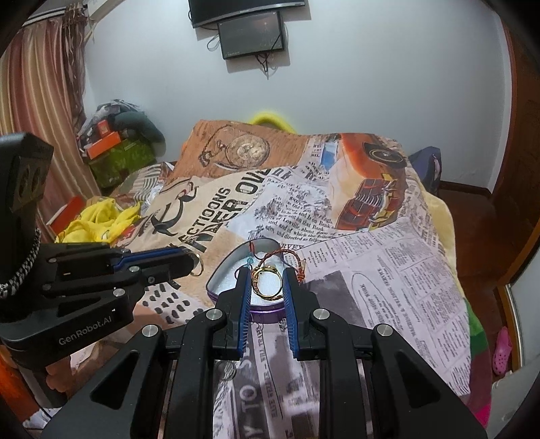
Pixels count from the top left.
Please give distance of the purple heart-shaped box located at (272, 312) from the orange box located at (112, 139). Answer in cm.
Approximately 159.6 centimeters

